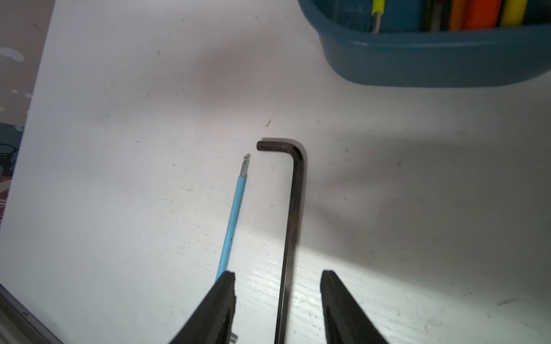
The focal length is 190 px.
If you want to line up with the black L-shaped hex key seen at <294, 194>, is it a left or a right move?
Answer:
right
In the wrist-mounted camera's picture, how far above or below the tool's aim does the black L-shaped hex key seen at <294, 194> appear?
Answer:
up 4 millimetres
The black L-shaped hex key seen at <294, 194>: how far in front of the fingers, along the direction the hand points?
Answer:
67 millimetres
